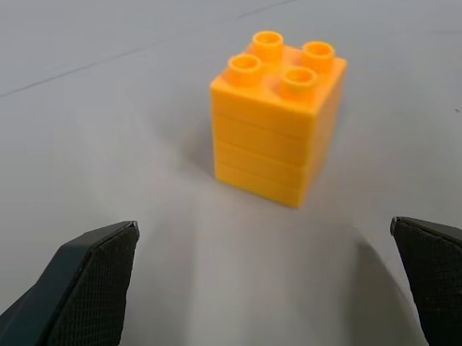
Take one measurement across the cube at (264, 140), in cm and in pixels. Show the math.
Physical size ≈ 5.1 cm
Edges: (253, 193), (285, 45)
Apparent size = √((285 - 253)² + (193 - 45)²) = 151 px
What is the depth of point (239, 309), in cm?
10.5
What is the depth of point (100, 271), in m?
0.073
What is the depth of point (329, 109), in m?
0.116
